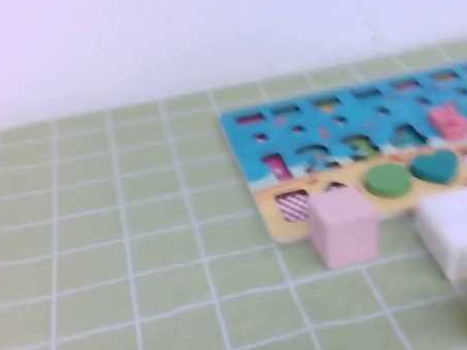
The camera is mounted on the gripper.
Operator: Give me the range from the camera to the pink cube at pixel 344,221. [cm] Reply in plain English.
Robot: Maybe 38.4 centimetres.
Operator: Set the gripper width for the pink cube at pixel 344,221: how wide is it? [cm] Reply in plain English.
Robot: My estimate is 4.8 centimetres.
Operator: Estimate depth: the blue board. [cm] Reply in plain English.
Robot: 51.7 centimetres from the camera.
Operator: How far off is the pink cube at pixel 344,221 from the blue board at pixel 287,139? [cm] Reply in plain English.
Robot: My estimate is 15.3 centimetres.
